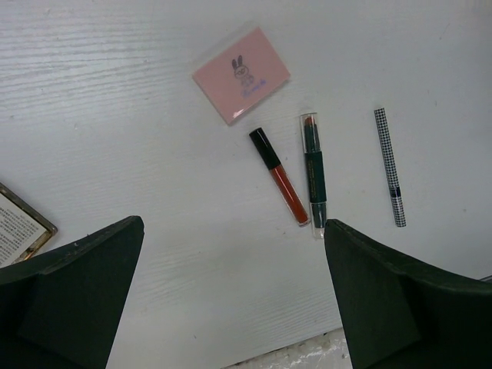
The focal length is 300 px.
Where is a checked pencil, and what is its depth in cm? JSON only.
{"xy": [390, 164], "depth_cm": 31.1}
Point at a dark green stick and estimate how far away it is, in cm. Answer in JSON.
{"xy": [314, 173], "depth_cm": 28.3}
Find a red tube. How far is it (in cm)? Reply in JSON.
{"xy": [280, 178], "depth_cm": 27.9}
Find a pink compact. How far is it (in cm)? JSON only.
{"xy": [241, 74], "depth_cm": 26.0}
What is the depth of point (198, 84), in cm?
25.8
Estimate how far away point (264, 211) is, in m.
0.29
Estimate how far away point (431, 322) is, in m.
0.06
